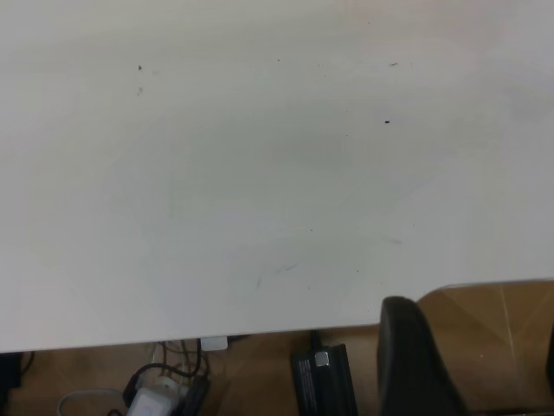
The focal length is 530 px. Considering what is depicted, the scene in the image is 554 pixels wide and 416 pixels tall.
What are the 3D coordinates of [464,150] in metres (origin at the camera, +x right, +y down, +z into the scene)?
(0.144, -0.051, 0.423)

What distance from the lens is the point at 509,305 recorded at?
4.216 ft

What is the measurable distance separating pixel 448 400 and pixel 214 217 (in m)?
0.349

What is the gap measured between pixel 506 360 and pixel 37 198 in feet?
3.813

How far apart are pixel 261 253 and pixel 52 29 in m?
0.270

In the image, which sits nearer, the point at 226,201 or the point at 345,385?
the point at 226,201

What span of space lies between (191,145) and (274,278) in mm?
130

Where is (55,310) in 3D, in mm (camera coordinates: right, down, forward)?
(-175, 75, 414)

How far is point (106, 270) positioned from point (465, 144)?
301 millimetres

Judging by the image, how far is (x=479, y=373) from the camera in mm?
1264

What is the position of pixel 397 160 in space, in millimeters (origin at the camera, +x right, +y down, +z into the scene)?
(92, -43, 424)

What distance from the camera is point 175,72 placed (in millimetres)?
451

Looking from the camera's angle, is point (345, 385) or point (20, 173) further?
point (345, 385)

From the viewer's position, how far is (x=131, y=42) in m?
0.459

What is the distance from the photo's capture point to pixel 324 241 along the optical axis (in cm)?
41.3

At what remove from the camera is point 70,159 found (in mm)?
439

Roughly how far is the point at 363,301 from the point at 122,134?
0.237 m

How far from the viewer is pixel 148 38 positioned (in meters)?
0.459

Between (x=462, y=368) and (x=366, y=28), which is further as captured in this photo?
(x=462, y=368)

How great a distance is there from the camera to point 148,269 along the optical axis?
1.366 feet

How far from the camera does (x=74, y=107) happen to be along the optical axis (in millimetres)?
449
